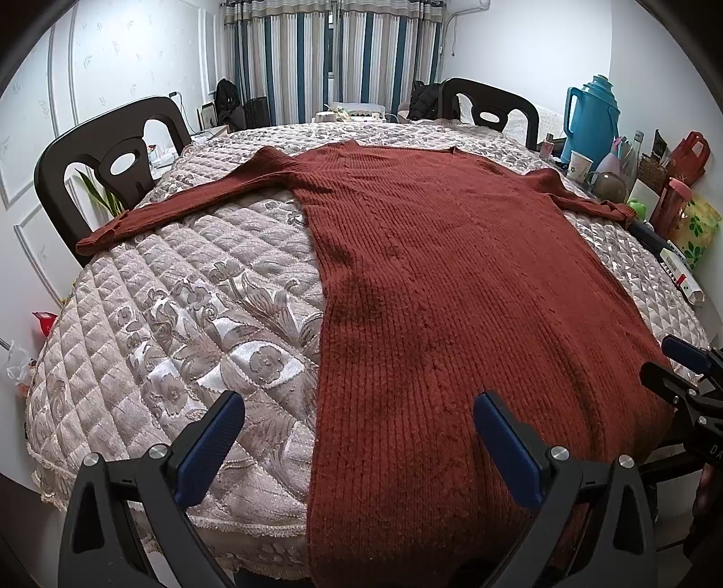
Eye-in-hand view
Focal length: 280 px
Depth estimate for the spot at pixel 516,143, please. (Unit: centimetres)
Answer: 58.9
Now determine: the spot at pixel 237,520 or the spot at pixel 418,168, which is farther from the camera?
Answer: spot at pixel 418,168
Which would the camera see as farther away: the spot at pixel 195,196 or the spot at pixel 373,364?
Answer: spot at pixel 195,196
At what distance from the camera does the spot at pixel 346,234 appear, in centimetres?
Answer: 21.3
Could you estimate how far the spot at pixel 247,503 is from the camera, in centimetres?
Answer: 9.6
